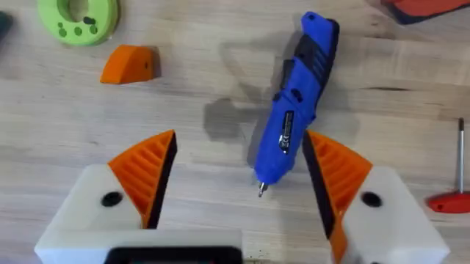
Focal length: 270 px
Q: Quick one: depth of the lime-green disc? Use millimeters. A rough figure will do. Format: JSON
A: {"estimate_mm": 327}
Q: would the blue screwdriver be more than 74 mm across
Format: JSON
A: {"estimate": false}
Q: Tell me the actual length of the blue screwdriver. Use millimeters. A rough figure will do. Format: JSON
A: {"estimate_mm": 199}
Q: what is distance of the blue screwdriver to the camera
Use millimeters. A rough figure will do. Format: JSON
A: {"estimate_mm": 305}
